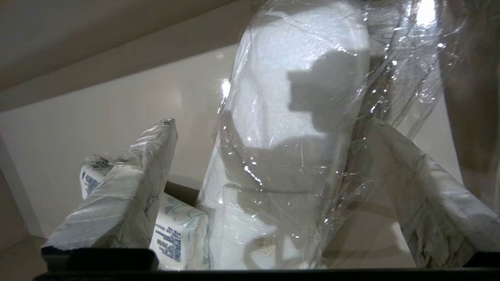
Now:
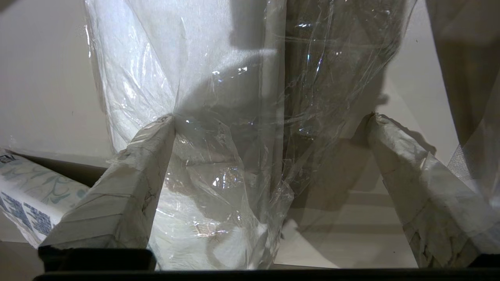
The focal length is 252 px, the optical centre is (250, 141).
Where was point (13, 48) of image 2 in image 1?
[155, 90]
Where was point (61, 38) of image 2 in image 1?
[195, 89]
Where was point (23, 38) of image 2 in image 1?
[167, 85]
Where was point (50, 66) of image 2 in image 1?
[177, 105]
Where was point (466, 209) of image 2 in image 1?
on the gripper
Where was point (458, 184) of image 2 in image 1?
on the gripper
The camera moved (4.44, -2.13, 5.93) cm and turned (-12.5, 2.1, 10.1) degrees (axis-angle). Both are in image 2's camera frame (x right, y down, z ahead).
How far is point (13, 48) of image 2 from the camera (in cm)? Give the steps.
In image 1: (155, 90)
Lens distortion: small
Corrected for the turn = (155, 90) rotated by (12.5, -2.1, -10.1) degrees = (125, 49)
Shift in x = 125 − 13 = 112 px
Pixels from centre = 125 − 250 = -125 px
Depth = (focal length × move right − pixels from centre × move ahead) / shift = (252 × 4.44 − (-125) × 5.93) / 112 = (1118.88 − (-741.25)) / 112 = 1860.13 / 112 = 16.6 cm
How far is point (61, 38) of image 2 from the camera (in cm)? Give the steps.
In image 1: (195, 89)
Lens distortion: small
Corrected for the turn = (195, 89) rotated by (12.5, -2.1, -10.1) degrees = (167, 40)
Shift in x = 167 − 61 = 106 px
Pixels from centre = 167 − 250 = -83 px
Depth = (focal length × move right − pixels from centre × move ahead) / shift = (252 × 4.44 − (-83) × 5.93) / 106 = (1118.88 − (-492.19)) / 106 = 1611.07 / 106 = 15.2 cm
